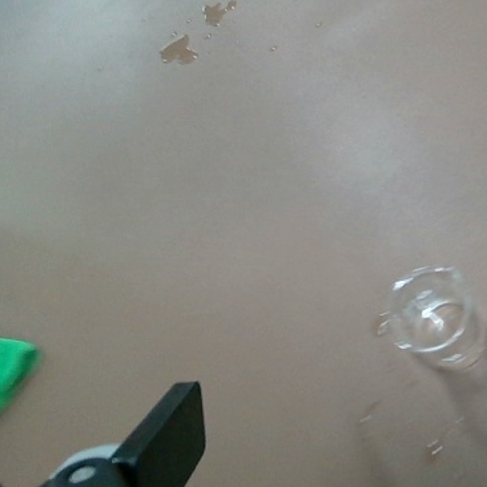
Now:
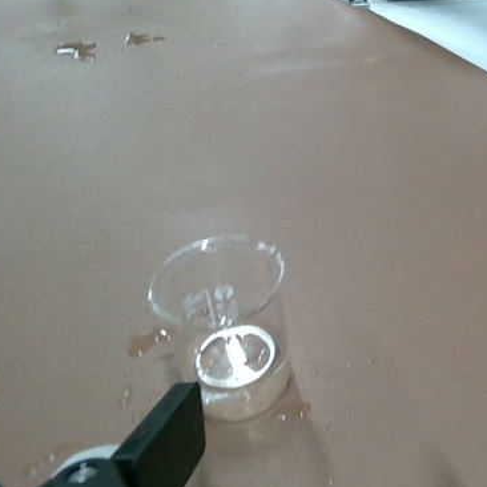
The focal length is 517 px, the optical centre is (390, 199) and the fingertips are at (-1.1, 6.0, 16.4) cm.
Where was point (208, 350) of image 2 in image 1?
[424, 328]
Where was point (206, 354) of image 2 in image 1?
[425, 330]
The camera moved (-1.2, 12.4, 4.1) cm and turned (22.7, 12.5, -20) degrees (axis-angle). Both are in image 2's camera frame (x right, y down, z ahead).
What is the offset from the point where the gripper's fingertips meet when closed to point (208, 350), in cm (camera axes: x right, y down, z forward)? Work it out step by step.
In image 1: (424, 328)
Lens distortion: small
Without the rotation = (424, 328) rotated by (-22.7, -12.5, 20) degrees = (207, 569)
Parallax in y = 569 − 350 = 219 px
Pixels from centre = 569 − 199 = 370 px
Depth = (focal length × move down − pixels from centre × move ahead) / parallax = (517 × 12.4 − 370 × 4.1) / 219 = (6410.8 − 1517) / 219 = 4893.8 / 219 = 22.3 cm
Right of the camera = (x − centre x) × depth / focal length = (208 − 390) × 22.3 / 517 = -7.9 cm
Down from the camera = (y − centre y) × depth / focal length = (350 − 199) × 22.3 / 517 = 6.5 cm
From the fingertips = (right, down, depth) − fingertips = (-7.9, 6.5, 22.3) − (-1.1, 6.0, 16.4) = (-6.8, 0.5, 5.9) cm
Between the fingers? no
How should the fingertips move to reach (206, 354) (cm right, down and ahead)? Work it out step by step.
In image 1: (425, 330)
Lens distortion: small
Without the rotation = (425, 330) rotated by (-22.7, -12.5, 20) degrees = (207, 573)
Parallax in y = 573 − 354 = 219 px
Pixels from centre = 573 − 199 = 374 px
Depth = (focal length × move down − pixels from centre × move ahead) / parallax = (517 × 12.4 − 374 × 4.1) / 219 = (6410.8 − 1533.4) / 219 = 4877.4 / 219 = 22.3 cm
Right of the camera = (x − centre x) × depth / focal length = (206 − 390) × 22.3 / 517 = -7.9 cm
Down from the camera = (y − centre y) × depth / focal length = (354 − 199) × 22.3 / 517 = 6.7 cm
From the fingertips = (right, down, depth) − fingertips = (-7.9, 6.7, 22.3) − (-1.1, 6.0, 16.4) = (-6.8, 0.7, 5.9) cm
Between the fingers? no
